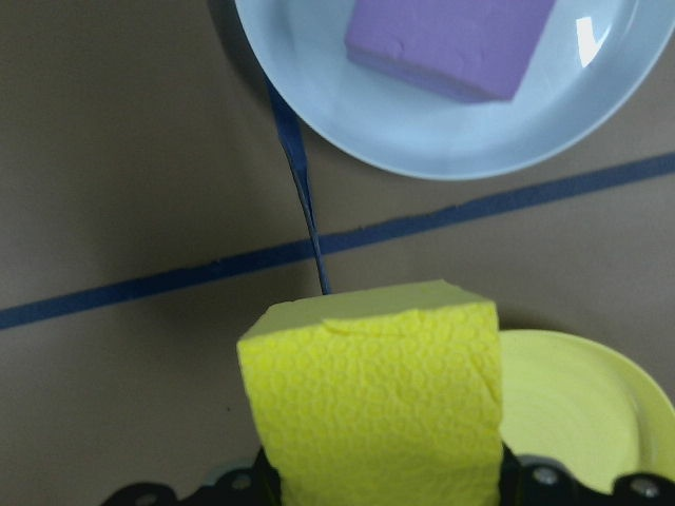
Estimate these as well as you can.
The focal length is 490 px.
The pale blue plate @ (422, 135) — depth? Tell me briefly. Roughly 22.7cm from the viewpoint.
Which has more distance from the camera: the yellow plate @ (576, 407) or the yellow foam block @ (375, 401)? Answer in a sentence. The yellow plate, it's more distant.
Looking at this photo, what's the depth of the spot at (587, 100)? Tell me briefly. Close to 21.9cm.
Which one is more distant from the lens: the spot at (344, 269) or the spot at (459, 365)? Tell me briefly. Farther: the spot at (344, 269)
